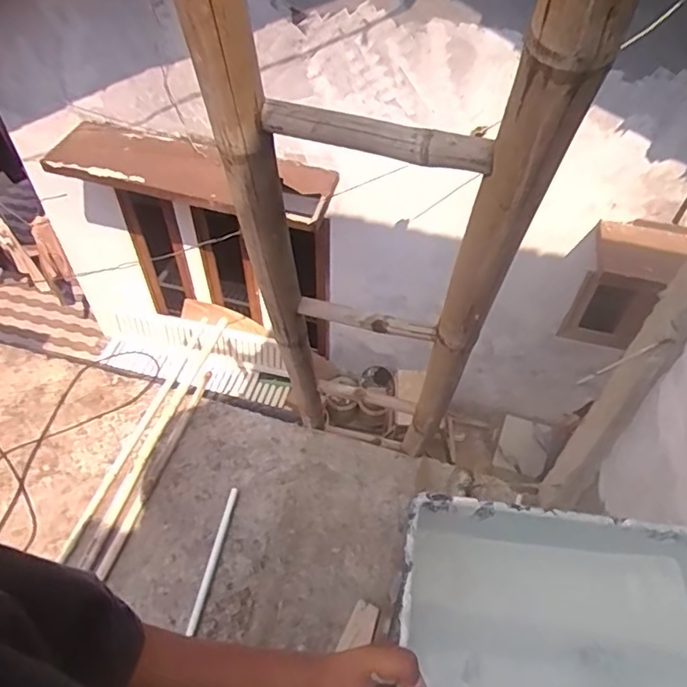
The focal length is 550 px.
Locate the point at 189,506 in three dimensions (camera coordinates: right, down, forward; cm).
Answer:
(-44.3, 47.0, 163.4)

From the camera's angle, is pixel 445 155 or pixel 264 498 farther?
pixel 264 498

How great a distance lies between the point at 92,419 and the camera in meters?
1.847

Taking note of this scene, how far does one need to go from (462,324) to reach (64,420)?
1.494 m

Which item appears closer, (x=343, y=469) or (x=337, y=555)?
(x=337, y=555)

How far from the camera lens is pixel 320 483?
169.0cm

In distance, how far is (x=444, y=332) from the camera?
92.6 centimetres

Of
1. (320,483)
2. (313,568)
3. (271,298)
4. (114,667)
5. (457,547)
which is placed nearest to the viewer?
(114,667)

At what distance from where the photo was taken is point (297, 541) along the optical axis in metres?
1.564

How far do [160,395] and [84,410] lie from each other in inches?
9.79

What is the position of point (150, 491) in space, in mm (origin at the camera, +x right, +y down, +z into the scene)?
(-563, 431, 1658)

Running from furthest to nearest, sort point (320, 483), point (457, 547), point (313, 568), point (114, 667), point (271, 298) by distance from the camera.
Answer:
point (320, 483), point (313, 568), point (271, 298), point (457, 547), point (114, 667)

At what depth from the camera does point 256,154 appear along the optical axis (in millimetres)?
648

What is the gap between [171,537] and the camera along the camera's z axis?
5.175ft

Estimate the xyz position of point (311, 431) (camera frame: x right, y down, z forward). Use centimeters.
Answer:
(-10.1, 28.3, 180.9)

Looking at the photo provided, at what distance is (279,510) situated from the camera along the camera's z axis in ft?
5.412

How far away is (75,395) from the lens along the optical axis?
6.237 ft

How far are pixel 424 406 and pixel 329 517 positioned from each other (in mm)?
502

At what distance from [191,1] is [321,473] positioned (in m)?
1.426

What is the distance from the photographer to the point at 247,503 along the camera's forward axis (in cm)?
165.1

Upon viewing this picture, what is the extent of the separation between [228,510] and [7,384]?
3.043 ft

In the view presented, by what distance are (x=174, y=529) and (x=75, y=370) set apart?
758mm
